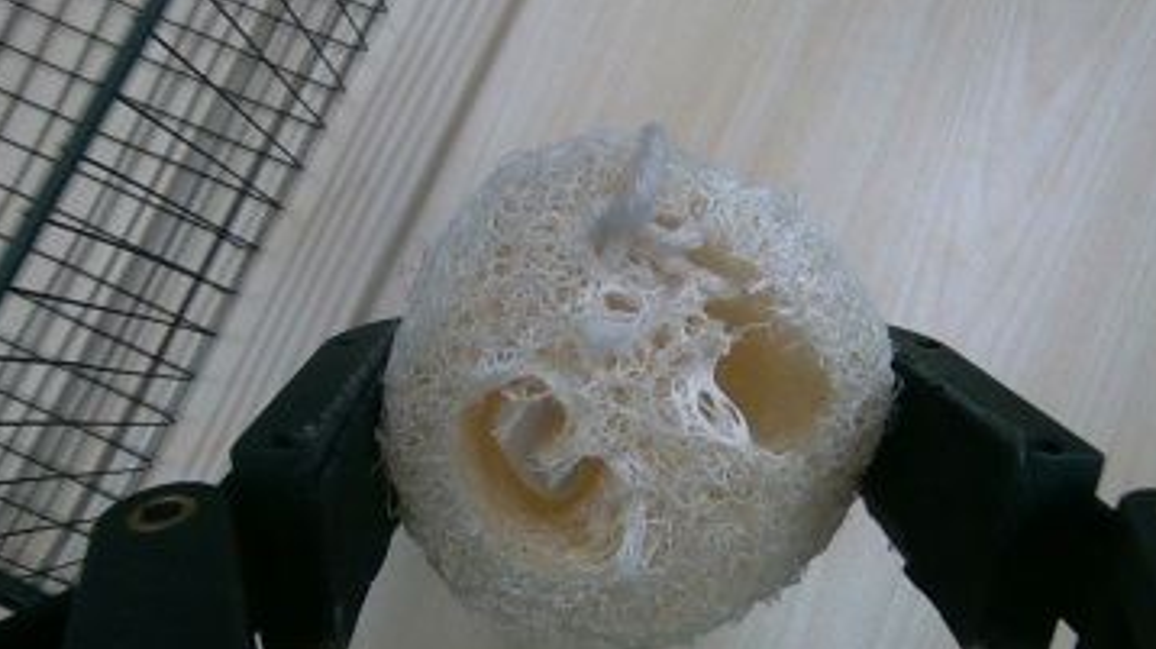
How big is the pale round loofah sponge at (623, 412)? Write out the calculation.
True size: about 5.2 cm
Edges: (533, 629), (724, 173)
Size in pixels = sqrt((724 - 533)^2 + (629 - 173)^2) = 494 px
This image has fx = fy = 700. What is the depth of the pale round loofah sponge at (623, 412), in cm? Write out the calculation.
Distance from the camera = focal length * true size / size in pixels = 700 * 5.2 / 494 = 7.4 cm
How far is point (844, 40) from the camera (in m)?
0.203
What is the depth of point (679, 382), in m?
0.069
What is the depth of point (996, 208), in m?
0.194
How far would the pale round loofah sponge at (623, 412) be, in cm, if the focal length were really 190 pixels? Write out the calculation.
Distance from the camera = focal length * true size / size in pixels = 190 * 5.2 / 494 = 2.0 cm
